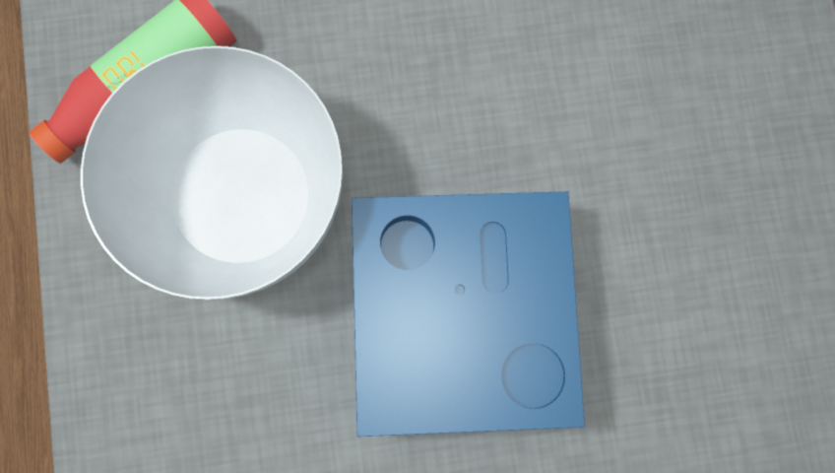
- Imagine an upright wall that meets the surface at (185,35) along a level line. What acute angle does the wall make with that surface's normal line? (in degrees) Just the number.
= 26
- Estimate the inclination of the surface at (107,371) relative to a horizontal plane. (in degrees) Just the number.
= 0
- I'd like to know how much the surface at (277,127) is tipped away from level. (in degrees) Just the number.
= 53
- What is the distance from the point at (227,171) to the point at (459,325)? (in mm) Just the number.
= 208
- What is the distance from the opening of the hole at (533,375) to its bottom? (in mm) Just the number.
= 5
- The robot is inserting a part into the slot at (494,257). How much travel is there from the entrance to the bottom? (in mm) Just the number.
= 4
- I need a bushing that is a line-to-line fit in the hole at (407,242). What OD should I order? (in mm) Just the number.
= 37
